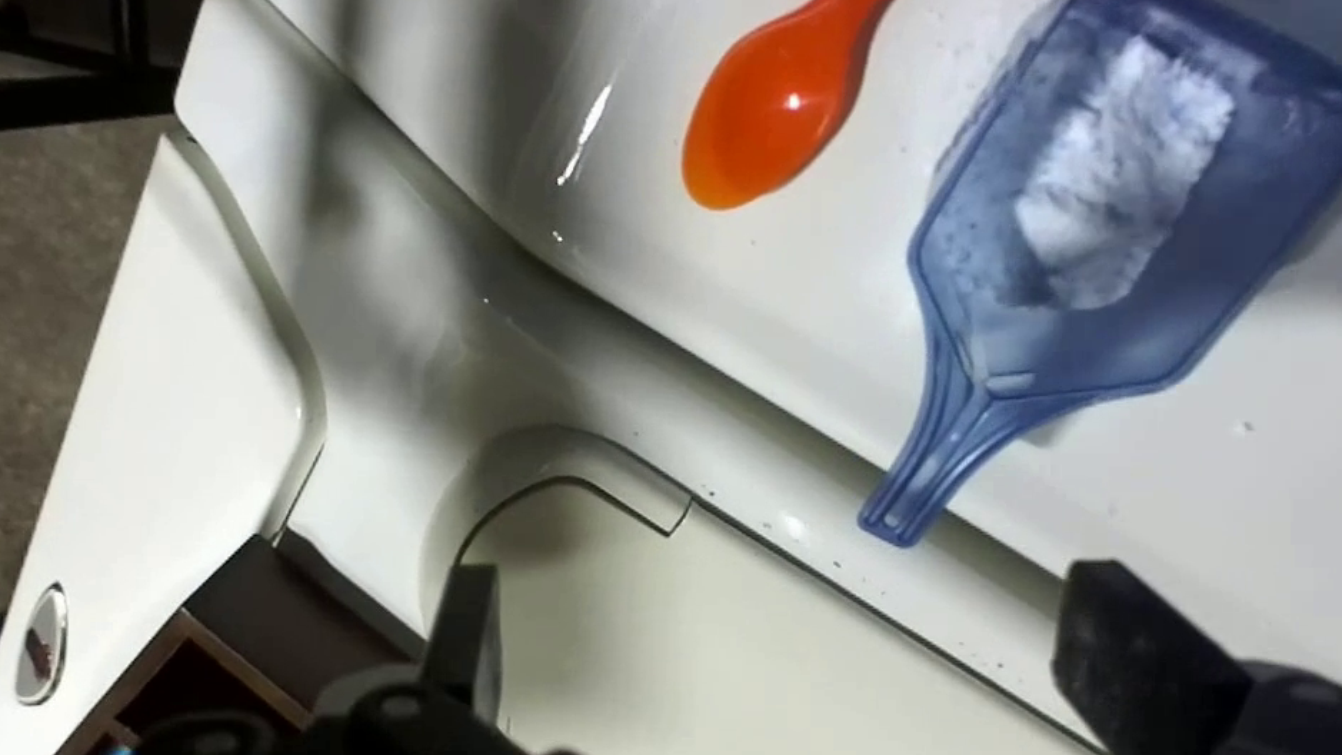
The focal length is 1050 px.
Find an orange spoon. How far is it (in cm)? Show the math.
Location: (782, 87)
Endpoints: (752, 32), (850, 106)
Span in pixels = √((850 - 752)² + (106 - 32)²) = 123 px
True span ≈ 3.1 cm
Distance from the camera = focal length × true span / span in pixels = 1050 × 3.1 / 123 = 26.5 cm
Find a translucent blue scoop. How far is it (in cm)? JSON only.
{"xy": [1162, 140], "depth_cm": 22.1}
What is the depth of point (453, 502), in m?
0.36
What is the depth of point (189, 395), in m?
0.43
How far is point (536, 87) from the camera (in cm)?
30.4
